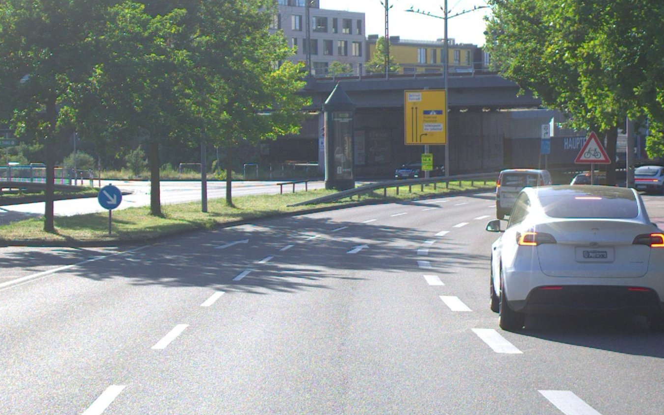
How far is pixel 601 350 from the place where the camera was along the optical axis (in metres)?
16.9

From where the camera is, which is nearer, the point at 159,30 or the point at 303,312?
the point at 303,312

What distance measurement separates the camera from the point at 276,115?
207 feet

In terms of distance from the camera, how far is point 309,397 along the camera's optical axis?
12.8m

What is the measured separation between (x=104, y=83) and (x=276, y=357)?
27.2 m

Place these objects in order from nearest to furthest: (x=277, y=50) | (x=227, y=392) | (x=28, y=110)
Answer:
(x=227, y=392), (x=28, y=110), (x=277, y=50)

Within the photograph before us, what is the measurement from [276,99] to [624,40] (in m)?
34.5

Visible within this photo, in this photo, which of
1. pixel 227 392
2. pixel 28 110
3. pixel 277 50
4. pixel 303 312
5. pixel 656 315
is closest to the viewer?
pixel 227 392

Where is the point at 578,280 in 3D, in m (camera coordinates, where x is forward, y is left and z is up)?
(17.22, -2.53, -0.75)

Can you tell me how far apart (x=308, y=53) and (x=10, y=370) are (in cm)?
4343

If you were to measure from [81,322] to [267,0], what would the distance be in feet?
121

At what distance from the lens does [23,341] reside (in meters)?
16.9

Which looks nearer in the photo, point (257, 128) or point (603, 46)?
point (603, 46)

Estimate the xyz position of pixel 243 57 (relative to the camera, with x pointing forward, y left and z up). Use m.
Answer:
(52.45, 2.75, 4.66)

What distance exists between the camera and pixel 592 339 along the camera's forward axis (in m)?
18.1

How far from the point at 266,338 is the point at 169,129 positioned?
33.3 m

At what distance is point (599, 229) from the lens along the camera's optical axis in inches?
677

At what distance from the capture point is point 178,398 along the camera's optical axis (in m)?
12.5

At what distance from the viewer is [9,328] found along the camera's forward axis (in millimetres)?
18424

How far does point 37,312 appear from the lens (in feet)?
67.6

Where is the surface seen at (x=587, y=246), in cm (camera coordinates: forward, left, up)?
(1725, -262, -40)

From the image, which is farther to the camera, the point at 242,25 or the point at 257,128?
the point at 257,128

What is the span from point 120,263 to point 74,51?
8505 millimetres
